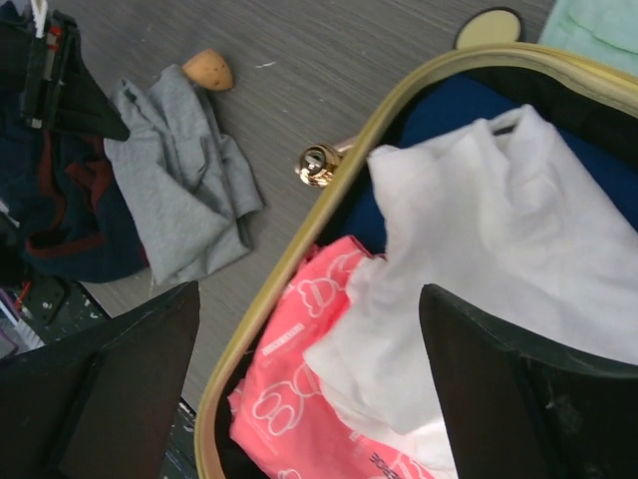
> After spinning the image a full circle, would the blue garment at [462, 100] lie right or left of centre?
right
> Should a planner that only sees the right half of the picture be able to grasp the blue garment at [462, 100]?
yes
